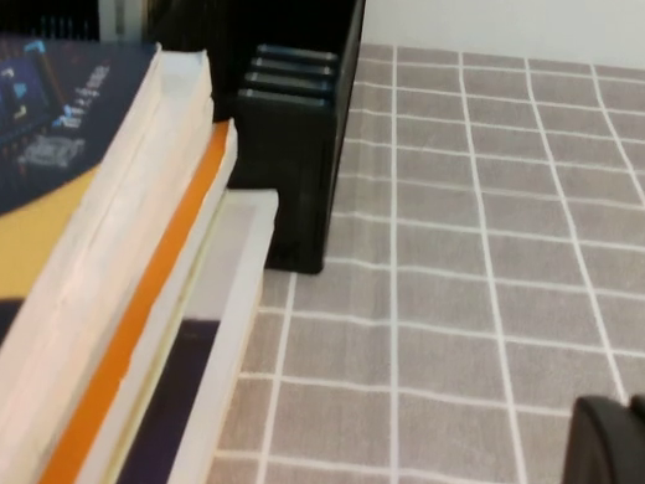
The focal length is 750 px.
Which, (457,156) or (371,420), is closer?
(371,420)

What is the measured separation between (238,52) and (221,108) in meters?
0.19

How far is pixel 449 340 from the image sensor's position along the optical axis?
334 millimetres

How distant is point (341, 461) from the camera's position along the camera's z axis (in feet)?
0.92

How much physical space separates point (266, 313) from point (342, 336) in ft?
0.12

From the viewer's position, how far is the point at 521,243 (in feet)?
1.29

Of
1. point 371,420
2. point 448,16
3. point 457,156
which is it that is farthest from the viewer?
point 448,16

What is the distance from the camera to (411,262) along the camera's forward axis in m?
0.37

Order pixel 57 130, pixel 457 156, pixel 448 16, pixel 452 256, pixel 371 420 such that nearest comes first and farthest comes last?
pixel 57 130 < pixel 371 420 < pixel 452 256 < pixel 457 156 < pixel 448 16

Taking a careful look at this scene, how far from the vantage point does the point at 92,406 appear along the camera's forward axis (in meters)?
0.19

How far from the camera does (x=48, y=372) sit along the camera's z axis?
0.16m

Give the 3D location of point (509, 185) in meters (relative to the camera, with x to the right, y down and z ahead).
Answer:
(0.108, -0.033, 0.436)

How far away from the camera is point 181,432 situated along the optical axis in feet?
0.76

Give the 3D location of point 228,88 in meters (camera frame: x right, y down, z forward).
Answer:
(-0.058, -0.095, 0.467)

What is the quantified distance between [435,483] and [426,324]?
82mm

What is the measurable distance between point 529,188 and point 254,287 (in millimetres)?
212

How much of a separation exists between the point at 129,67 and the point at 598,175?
12.35 inches

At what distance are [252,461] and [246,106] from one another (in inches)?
5.41

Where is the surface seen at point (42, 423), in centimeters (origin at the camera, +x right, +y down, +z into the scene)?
(-6.0, 3.9, 16.2)

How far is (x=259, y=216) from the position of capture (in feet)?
1.05

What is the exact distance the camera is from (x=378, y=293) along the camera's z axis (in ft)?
1.16

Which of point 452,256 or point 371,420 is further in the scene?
point 452,256

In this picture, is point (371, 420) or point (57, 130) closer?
point (57, 130)
